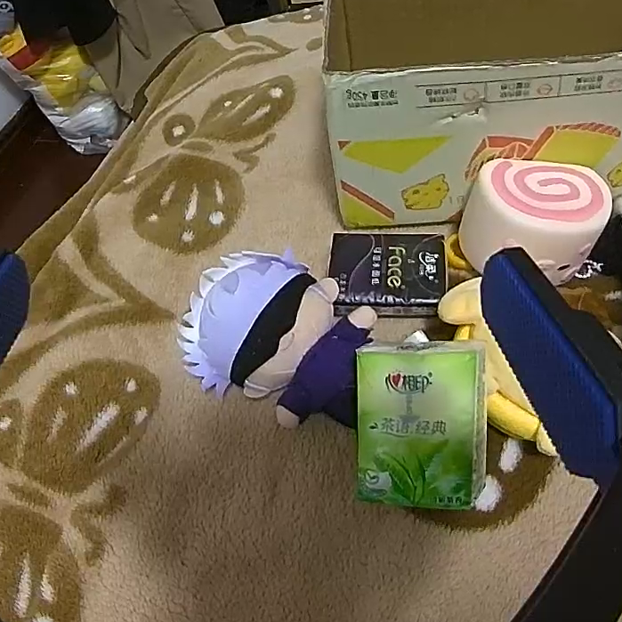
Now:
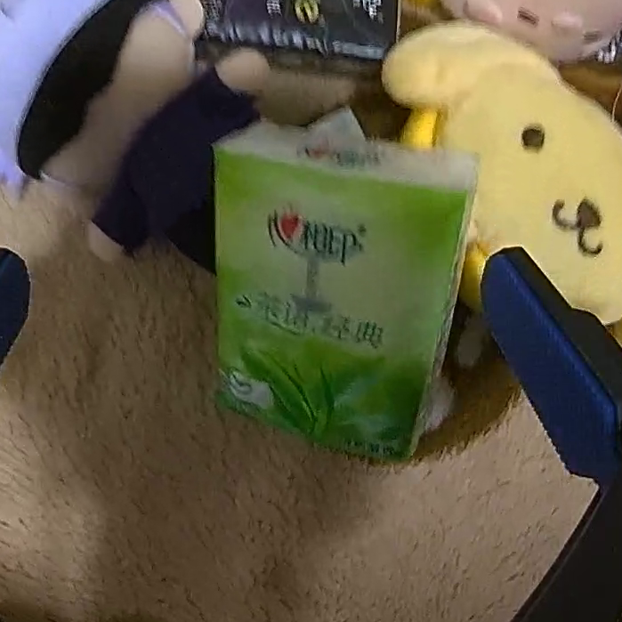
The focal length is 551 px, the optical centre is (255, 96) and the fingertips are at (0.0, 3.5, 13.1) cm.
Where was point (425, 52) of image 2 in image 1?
[460, 296]
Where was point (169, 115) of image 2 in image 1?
[323, 342]
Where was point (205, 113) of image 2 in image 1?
[344, 339]
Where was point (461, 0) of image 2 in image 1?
[482, 263]
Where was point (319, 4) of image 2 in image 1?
[401, 277]
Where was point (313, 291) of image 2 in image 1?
[410, 410]
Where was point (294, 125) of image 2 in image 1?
[392, 342]
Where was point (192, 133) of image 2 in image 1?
[338, 350]
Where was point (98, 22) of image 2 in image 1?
[284, 295]
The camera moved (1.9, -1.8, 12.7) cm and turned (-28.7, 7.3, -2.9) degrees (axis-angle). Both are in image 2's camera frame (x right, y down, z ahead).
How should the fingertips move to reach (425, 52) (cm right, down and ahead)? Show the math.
Same point in image 1: (460, 296)
Lens distortion: too large to triangulate
Estimated depth ~ 13.8 cm
Right of the camera = (x - centre x) * depth / focal length = (425 - 255) * 13.8 / 551 = 4.3 cm
Down from the camera = (y - centre y) * depth / focal length = (52 - 96) * 13.8 / 551 = -1.1 cm
From the fingertips = (right, down, depth) - fingertips = (4.3, -1.1, 13.8) - (0.0, 3.5, 13.1) = (4.3, -4.6, 0.7) cm
Between the fingers? no
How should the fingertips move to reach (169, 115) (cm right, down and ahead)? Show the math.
Same point in image 1: (323, 342)
Lens distortion: too large to triangulate
Estimated depth ~ 14.3 cm
Right of the camera = (x - centre x) * depth / focal length = (169 - 255) * 14.3 / 551 = -2.2 cm
Down from the camera = (y - centre y) * depth / focal length = (115 - 96) * 14.3 / 551 = 0.5 cm
From the fingertips = (right, down, depth) - fingertips = (-2.2, 0.5, 14.3) - (0.0, 3.5, 13.1) = (-2.2, -3.0, 1.2) cm
Between the fingers? no
